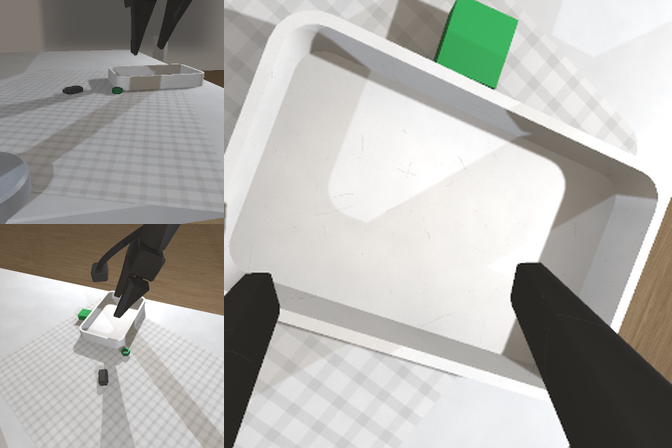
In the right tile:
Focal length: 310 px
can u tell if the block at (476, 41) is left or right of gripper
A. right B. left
A. right

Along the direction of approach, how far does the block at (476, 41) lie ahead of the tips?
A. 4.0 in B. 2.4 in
A. 4.0 in

